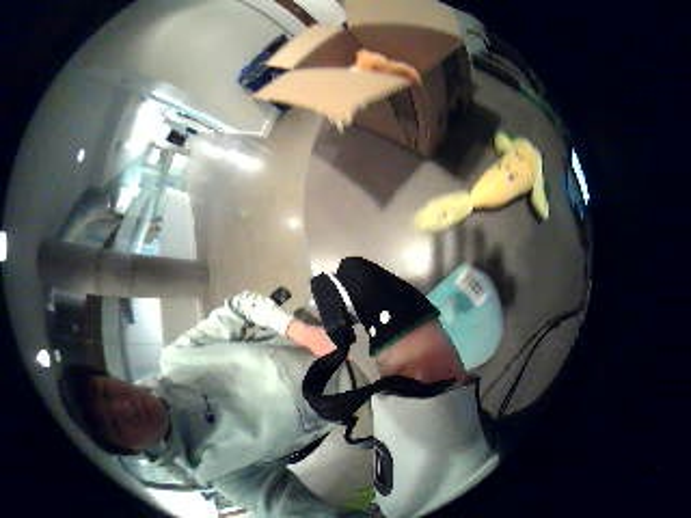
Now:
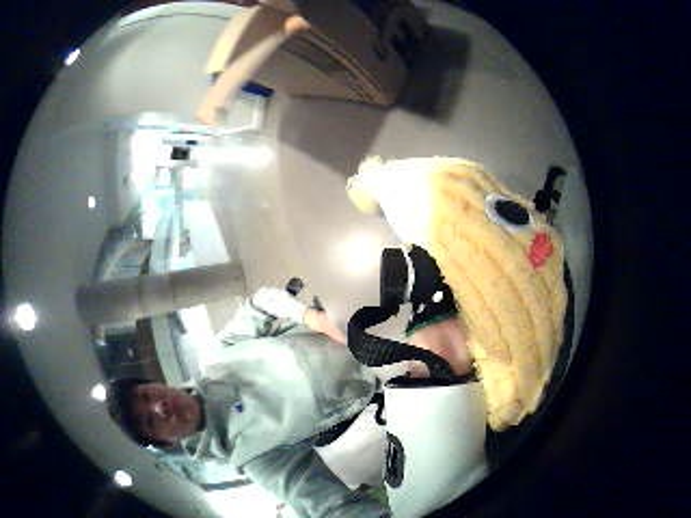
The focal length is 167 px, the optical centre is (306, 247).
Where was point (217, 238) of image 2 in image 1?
[188, 233]
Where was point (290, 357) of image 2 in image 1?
[270, 368]
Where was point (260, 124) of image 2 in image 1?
[267, 134]
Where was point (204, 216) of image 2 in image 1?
[181, 208]
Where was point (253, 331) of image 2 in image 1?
[228, 334]
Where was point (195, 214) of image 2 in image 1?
[172, 203]
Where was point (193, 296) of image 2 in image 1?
[150, 287]
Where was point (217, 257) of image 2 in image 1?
[183, 253]
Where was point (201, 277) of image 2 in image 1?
[164, 269]
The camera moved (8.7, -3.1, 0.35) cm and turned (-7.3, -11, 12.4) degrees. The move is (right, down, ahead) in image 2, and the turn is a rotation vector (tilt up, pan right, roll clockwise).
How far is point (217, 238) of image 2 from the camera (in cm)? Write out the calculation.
Same point in image 1: (188, 233)
Lens distortion: too large to triangulate
Depth by eye ≈ 374.5 cm
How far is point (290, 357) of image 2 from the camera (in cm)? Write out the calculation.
Same point in image 1: (270, 368)
Lens distortion: too large to triangulate
Depth by eye ≈ 39.7 cm
